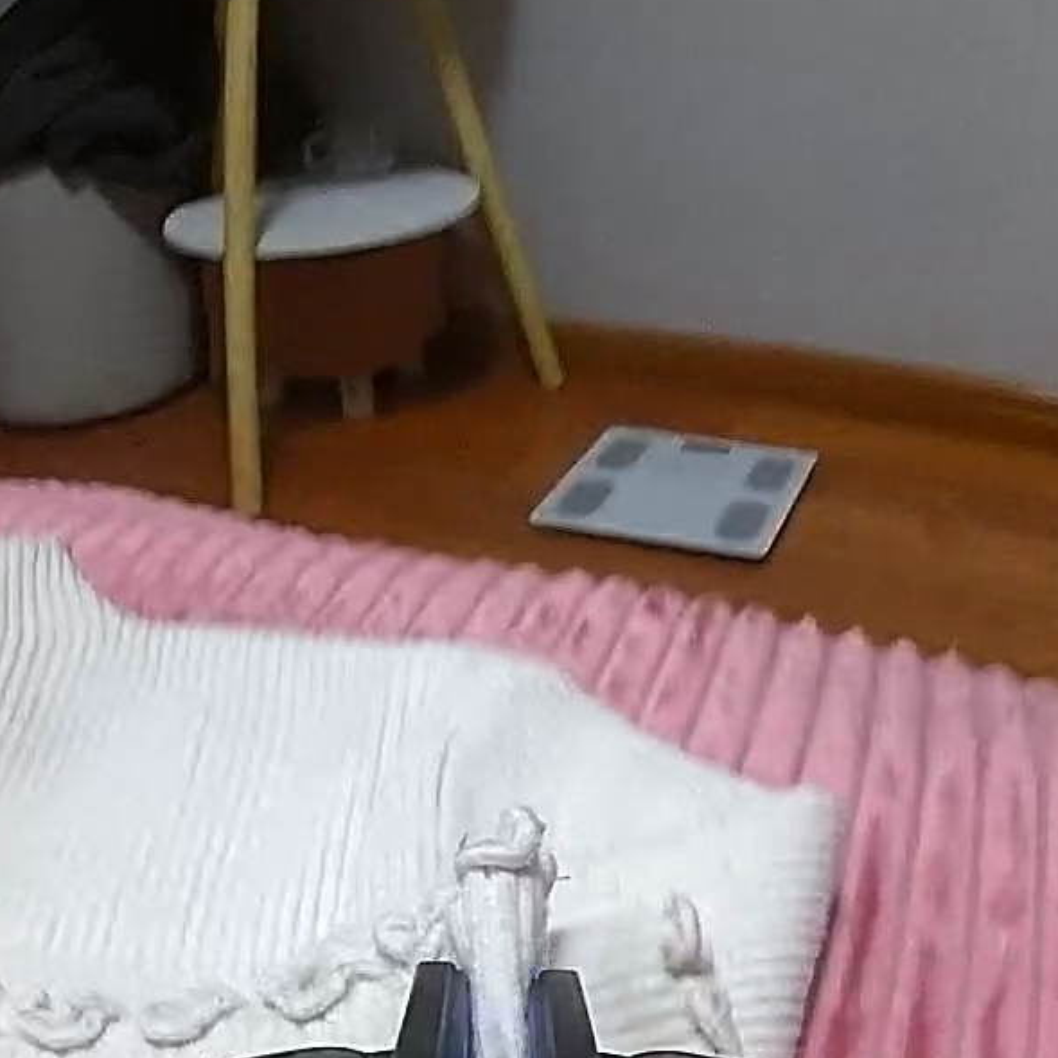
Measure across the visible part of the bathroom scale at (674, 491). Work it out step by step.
Physical span ≈ 26.1 cm
Edges: (563, 475), (794, 509)
Span in the image = √((794 - 563)² + (509 - 475)²) = 233 px
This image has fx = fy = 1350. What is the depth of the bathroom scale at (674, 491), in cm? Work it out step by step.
Distance from the camera = focal length × physical span / span in the image = 1350 × 26.1 / 233 = 151.2 cm
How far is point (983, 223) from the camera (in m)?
1.42
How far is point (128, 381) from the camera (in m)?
1.74
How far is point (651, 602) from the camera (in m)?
0.33
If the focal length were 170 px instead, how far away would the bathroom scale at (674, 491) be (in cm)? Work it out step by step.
Distance from the camera = focal length × physical span / span in the image = 170 × 26.1 / 233 = 19.0 cm
